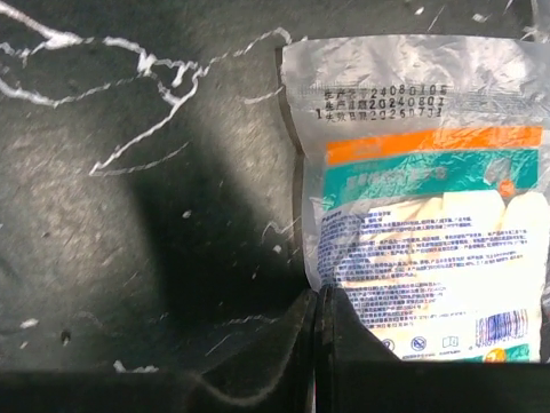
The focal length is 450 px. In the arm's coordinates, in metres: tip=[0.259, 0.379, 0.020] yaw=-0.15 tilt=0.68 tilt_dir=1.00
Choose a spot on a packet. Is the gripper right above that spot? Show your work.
Packet: pixel (431, 136)
Spot straight below the gripper: (315, 291)
Gap right in the image ≈ 0.031 m
Gap up in the image ≈ 0.051 m
Image right, in the arm's axes = (cos(yaw), sin(yaw)) = (cos(-0.15), sin(-0.15)) = (0.989, -0.149)
Image up, in the arm's axes = (-sin(yaw), cos(yaw)) = (0.149, 0.989)
Move = gap right × image right + gap up × image up = 0.031 × (0.989, -0.149) + 0.051 × (0.149, 0.989) = (0.038, 0.046) m
Target = tip + move = (0.259, 0.379) + (0.038, 0.046) = (0.297, 0.425) m
Distance to move = √(0.038² + 0.046²) = 0.060 m
Lined up (within 0.02 m)? 0.060 ≥ 0.02, so no
